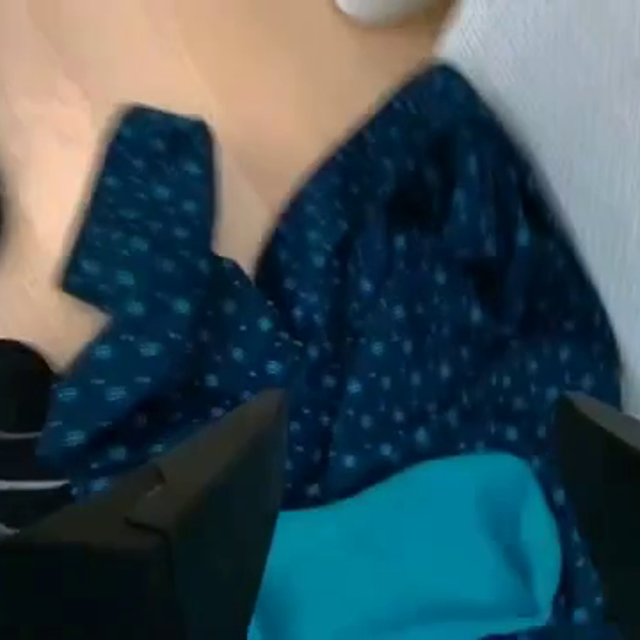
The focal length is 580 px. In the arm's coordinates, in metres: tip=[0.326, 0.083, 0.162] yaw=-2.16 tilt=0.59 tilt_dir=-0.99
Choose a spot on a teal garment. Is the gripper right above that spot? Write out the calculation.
Teal garment: at (402, 560)
Going straight down, the gripper lands at: (314, 421)
Offset right in the image ≈ 0.035 m
Offset up in the image ≈ -0.056 m
Image right, in the arm's axes = (cos(yaw), sin(yaw)) = (cos(-2.16), sin(-2.16)) = (-0.556, -0.831)
Image up, in the arm's axes = (-sin(yaw), cos(yaw)) = (0.831, -0.556)
Move = offset right × image right + offset up × image up = 0.035 × (-0.556, -0.831) + (-0.056) × (0.831, -0.556) = (-0.066, 0.002) m
Target = tip + move = (0.326, 0.083) + (-0.066, 0.002) = (0.260, 0.085) m
Distance to move = √((-0.066)² + 0.002²) = 0.066 m
Lined up (within 0.02 m)? 0.066 ≥ 0.02, so no
